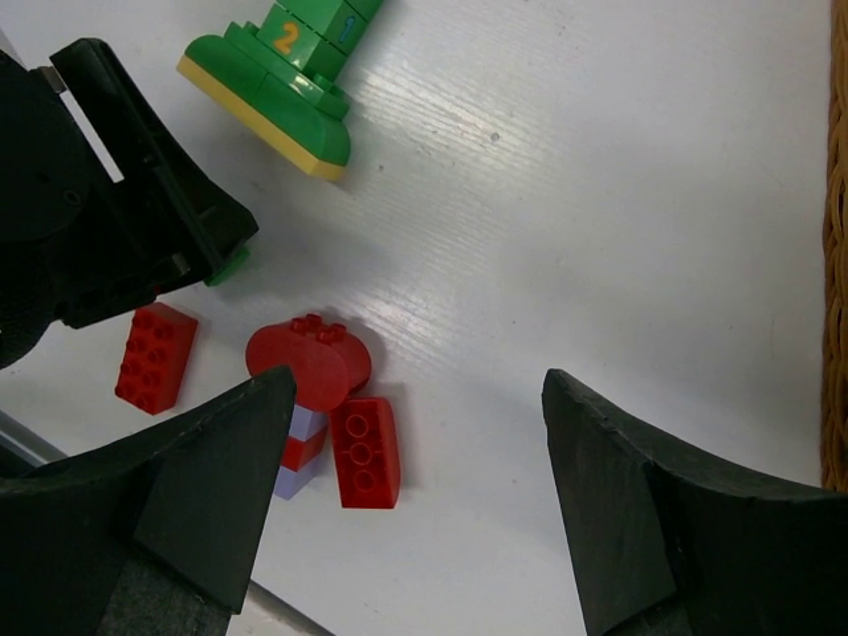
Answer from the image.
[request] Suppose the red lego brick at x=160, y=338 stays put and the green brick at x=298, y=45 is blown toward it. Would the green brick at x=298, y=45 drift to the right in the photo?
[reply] No
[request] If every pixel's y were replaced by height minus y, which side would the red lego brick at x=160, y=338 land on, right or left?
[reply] Left
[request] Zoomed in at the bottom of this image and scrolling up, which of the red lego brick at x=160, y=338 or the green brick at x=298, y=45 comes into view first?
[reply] The red lego brick
